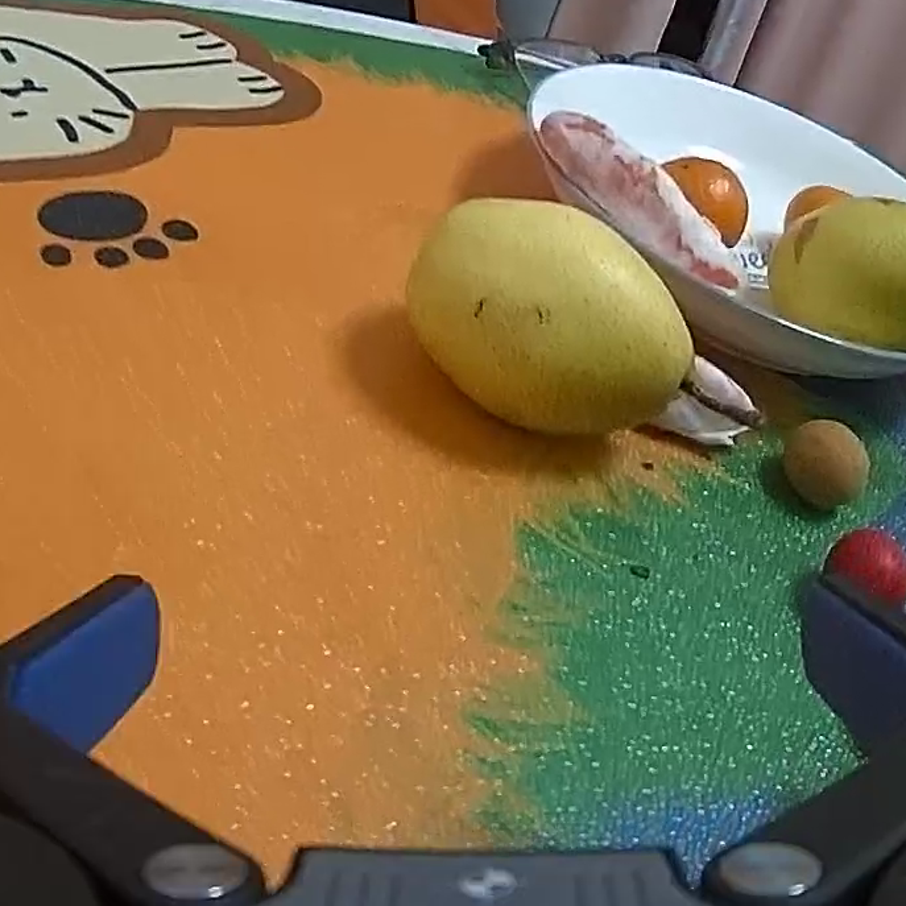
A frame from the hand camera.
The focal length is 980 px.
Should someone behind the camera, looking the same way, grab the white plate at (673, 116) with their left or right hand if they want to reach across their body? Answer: Left.
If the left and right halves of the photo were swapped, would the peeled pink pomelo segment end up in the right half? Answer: No.
